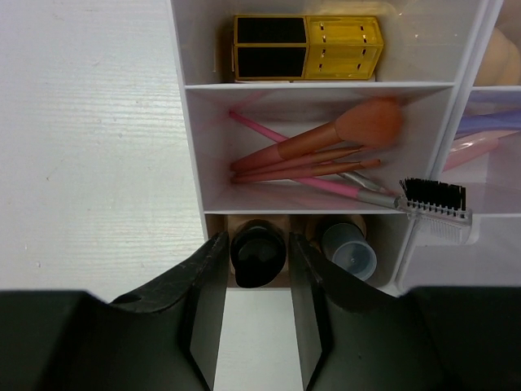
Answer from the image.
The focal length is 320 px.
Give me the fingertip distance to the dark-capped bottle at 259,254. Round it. It's 0.02m.
